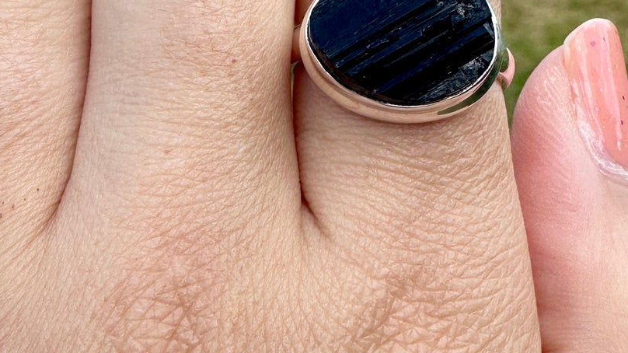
[request] Range to the ring at (404, 36)?
A. 24.1 cm
B. 12.3 cm
[reply] B
